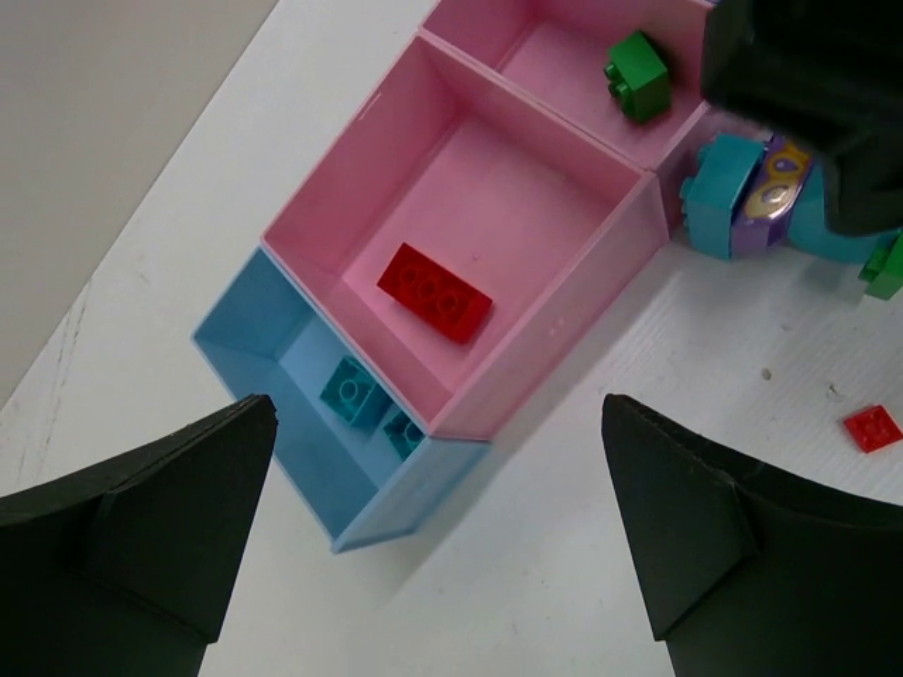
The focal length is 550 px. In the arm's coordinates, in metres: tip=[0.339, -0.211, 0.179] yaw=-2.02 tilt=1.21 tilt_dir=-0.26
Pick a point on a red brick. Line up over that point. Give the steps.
Red brick: pixel (435, 292)
Going straight down, the gripper lands at: (583, 452)
Gap right in the picture: about -0.074 m
Gap up in the picture: about 0.093 m
Picture right, in the arm's axes = (cos(yaw), sin(yaw)) = (cos(-2.02), sin(-2.02)) = (-0.434, -0.901)
Picture up, in the arm's axes = (-sin(yaw), cos(yaw)) = (0.901, -0.434)
Move = gap right * picture right + gap up * picture up = -0.074 * (-0.434, -0.901) + 0.093 * (0.901, -0.434) = (0.116, 0.026) m
Target = tip + move = (0.339, -0.211) + (0.116, 0.026) = (0.455, -0.185) m
Distance to move = sqrt(0.116^2 + 0.026^2) = 0.119 m
Lined up already (within 0.02 m)? 0.119 >= 0.02, so no
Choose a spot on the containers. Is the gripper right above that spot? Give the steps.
Containers: pixel (553, 337)
Going straight down, the gripper lands at: (583, 452)
Gap right in the picture: about -0.003 m
Gap up in the picture: about 0.054 m
Picture right, in the arm's axes = (cos(yaw), sin(yaw)) = (cos(-2.02), sin(-2.02)) = (-0.434, -0.901)
Picture up, in the arm's axes = (-sin(yaw), cos(yaw)) = (0.901, -0.434)
Move = gap right * picture right + gap up * picture up = -0.003 * (-0.434, -0.901) + 0.054 * (0.901, -0.434) = (0.050, -0.021) m
Target = tip + move = (0.339, -0.211) + (0.050, -0.021) = (0.389, -0.232) m
Distance to move = sqrt(0.050^2 + (-0.021)^2) = 0.054 m
Lined up (within 0.02 m)? 0.054 >= 0.02, so no
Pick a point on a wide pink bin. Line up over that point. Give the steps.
Wide pink bin: pixel (480, 185)
Going straight down, the gripper lands at: (583, 452)
Gap right in the picture: about -0.050 m
Gap up in the picture: about 0.167 m
Picture right, in the arm's axes = (cos(yaw), sin(yaw)) = (cos(-2.02), sin(-2.02)) = (-0.434, -0.901)
Picture up, in the arm's axes = (-sin(yaw), cos(yaw)) = (0.901, -0.434)
Move = gap right * picture right + gap up * picture up = -0.050 * (-0.434, -0.901) + 0.167 * (0.901, -0.434) = (0.172, -0.027) m
Target = tip + move = (0.339, -0.211) + (0.172, -0.027) = (0.511, -0.238) m
Distance to move = sqrt(0.172^2 + (-0.027)^2) = 0.174 m
Lined up already (within 0.02 m)? 0.174 >= 0.02, so no
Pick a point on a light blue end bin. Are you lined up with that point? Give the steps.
Light blue end bin: pixel (304, 354)
Going straight down, the gripper lands at: (583, 452)
Gap right in the picture: about -0.187 m
Gap up in the picture: about 0.074 m
Picture right, in the arm's axes = (cos(yaw), sin(yaw)) = (cos(-2.02), sin(-2.02)) = (-0.434, -0.901)
Picture up, in the arm's axes = (-sin(yaw), cos(yaw)) = (0.901, -0.434)
Move = gap right * picture right + gap up * picture up = -0.187 * (-0.434, -0.901) + 0.074 * (0.901, -0.434) = (0.148, 0.136) m
Target = tip + move = (0.339, -0.211) + (0.148, 0.136) = (0.487, -0.075) m
Distance to move = sqrt(0.148^2 + 0.136^2) = 0.201 m
Lined up (within 0.02 m)? 0.201 >= 0.02, so no
